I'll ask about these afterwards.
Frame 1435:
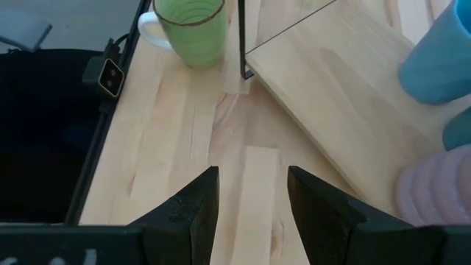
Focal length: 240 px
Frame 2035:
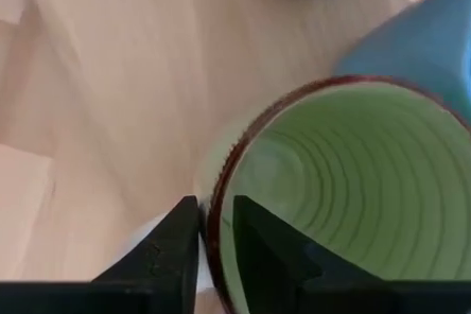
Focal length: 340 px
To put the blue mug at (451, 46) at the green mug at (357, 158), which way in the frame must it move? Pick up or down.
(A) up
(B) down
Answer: B
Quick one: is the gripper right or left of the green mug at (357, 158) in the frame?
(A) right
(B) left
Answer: B
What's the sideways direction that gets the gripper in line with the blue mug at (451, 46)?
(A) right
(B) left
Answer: A
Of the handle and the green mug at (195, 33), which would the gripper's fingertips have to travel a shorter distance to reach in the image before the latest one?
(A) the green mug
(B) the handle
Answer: A
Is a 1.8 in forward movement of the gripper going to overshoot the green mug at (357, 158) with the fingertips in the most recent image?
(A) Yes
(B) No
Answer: A
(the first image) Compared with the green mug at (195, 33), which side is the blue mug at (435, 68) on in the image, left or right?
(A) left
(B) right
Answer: B
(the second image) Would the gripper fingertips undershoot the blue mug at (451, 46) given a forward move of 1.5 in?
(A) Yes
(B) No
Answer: B
